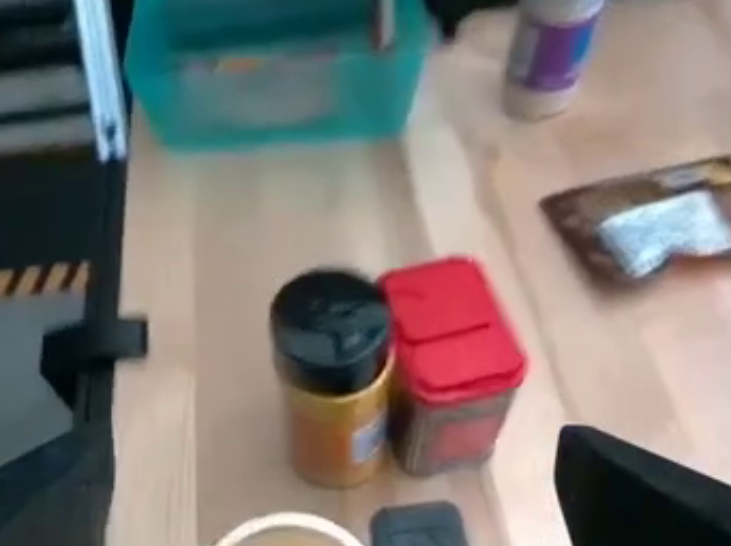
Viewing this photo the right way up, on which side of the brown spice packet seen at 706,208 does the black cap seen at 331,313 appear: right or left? left
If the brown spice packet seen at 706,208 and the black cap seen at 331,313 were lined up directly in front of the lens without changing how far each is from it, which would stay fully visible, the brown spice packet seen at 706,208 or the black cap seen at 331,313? the black cap
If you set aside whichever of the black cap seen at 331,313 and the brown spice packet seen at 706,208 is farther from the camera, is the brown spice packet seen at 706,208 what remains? no
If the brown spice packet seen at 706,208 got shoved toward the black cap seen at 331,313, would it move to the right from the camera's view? no
